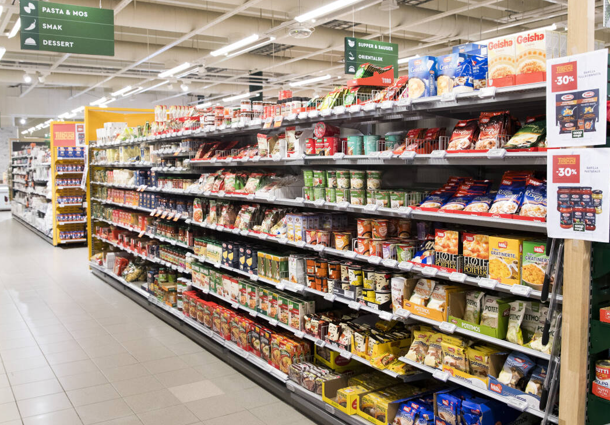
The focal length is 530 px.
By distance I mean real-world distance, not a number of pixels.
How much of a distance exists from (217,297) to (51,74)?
16878 mm

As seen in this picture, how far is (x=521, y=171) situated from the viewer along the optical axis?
2798 millimetres

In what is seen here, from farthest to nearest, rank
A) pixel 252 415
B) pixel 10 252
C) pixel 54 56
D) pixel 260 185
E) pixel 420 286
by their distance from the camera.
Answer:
1. pixel 54 56
2. pixel 10 252
3. pixel 260 185
4. pixel 252 415
5. pixel 420 286

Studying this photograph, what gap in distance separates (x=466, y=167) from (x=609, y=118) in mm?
1382

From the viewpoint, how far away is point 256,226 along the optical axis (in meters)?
4.86

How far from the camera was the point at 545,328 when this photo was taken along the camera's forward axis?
7.29 feet

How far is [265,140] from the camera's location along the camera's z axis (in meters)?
4.58

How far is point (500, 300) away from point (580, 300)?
640 millimetres

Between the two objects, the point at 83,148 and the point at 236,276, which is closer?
the point at 236,276

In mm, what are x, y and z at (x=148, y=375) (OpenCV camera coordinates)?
(-1421, 1478, 4865)

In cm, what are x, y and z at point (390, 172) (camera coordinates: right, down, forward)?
(66, -31, 406)

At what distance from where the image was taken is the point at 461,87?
272 cm

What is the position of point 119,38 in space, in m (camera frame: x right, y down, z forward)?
(-5.35, -5.03, 15.38)

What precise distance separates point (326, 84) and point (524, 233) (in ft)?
63.3

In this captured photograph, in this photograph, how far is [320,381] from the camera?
12.8ft

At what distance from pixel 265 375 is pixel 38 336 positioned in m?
3.00

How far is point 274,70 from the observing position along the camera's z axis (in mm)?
18639

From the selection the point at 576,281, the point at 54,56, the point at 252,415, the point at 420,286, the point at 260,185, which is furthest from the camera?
the point at 54,56

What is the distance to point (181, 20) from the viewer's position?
1249cm

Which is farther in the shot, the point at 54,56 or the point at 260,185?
the point at 54,56

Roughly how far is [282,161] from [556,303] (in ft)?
8.29

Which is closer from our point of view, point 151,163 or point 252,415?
point 252,415

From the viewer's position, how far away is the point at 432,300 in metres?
3.10
